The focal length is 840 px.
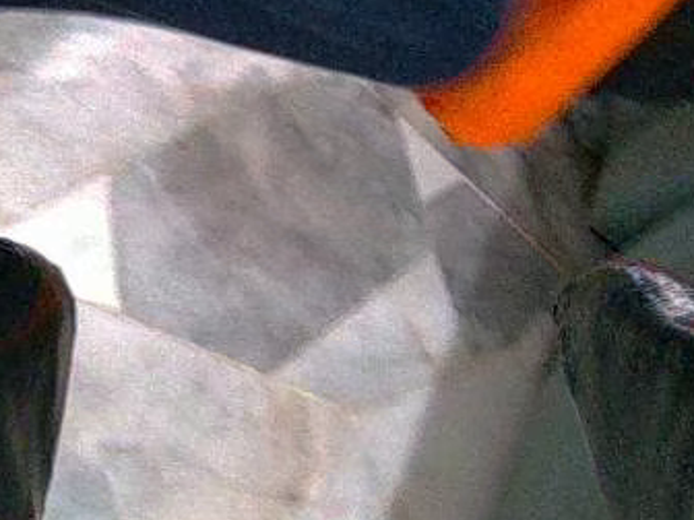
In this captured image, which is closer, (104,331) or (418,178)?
(104,331)

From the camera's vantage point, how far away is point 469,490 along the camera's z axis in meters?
0.982

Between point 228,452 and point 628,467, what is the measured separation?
31.53 inches

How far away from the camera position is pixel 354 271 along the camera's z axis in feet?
3.324

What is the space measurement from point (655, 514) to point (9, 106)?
89.5cm

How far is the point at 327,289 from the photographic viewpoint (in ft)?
3.228

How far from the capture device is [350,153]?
1076mm

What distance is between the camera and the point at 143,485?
797mm

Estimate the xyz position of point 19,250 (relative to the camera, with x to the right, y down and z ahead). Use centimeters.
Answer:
(-3.8, -0.1, 9.3)

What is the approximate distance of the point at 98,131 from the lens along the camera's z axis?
0.905 metres

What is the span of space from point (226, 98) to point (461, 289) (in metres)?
0.384

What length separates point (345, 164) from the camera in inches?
42.05

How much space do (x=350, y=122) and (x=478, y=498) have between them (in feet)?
1.609

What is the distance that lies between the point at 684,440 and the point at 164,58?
3.201 ft

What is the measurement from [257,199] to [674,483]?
2.993 feet

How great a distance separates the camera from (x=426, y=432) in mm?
983

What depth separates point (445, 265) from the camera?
1092mm

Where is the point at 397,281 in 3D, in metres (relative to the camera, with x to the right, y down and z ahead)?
(0.059, 0.027, 1.042)

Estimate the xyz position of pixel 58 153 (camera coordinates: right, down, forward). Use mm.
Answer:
(-310, -114, 871)
